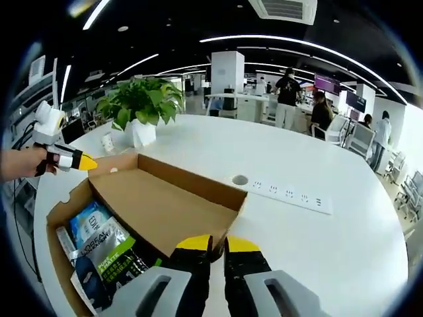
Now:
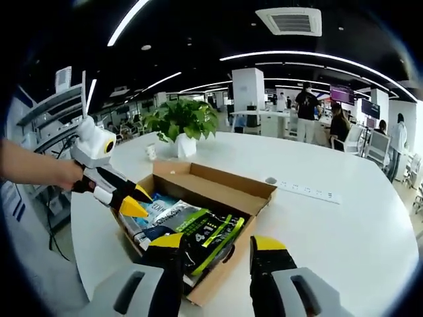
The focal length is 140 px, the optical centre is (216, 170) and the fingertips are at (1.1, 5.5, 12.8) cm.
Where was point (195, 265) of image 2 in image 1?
out of view
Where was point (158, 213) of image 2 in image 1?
[91, 233]
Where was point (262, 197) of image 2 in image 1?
[229, 208]
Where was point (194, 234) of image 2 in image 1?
[114, 281]
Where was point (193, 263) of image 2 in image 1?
out of view
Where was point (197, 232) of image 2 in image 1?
[118, 279]
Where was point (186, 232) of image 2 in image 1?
[107, 276]
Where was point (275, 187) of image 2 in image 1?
[246, 193]
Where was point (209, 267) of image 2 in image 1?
out of view
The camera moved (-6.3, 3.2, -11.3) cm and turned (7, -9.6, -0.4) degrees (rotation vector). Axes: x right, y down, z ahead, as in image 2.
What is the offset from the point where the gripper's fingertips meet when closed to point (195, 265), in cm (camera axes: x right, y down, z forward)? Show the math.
In image 1: out of view, so can't triangulate
Depth ~ 14.6 cm
Right of the camera ~ -2.7 cm
Down from the camera ~ 12.1 cm
Offset = (right, down, depth) - fingertips = (-2.7, 12.1, 14.6) - (1.1, 5.5, 12.8) = (-3.8, 6.6, 1.8) cm
Between the fingers? no
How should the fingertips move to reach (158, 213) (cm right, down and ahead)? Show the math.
In image 1: (91, 233)
Lens distortion: too large to triangulate
Depth ~ 29.5 cm
Right of the camera ~ -13.5 cm
Down from the camera ~ 10.0 cm
Offset = (right, down, depth) - fingertips = (-13.5, 10.0, 29.5) - (1.1, 5.5, 12.8) = (-14.6, 4.5, 16.7) cm
Between the fingers? no
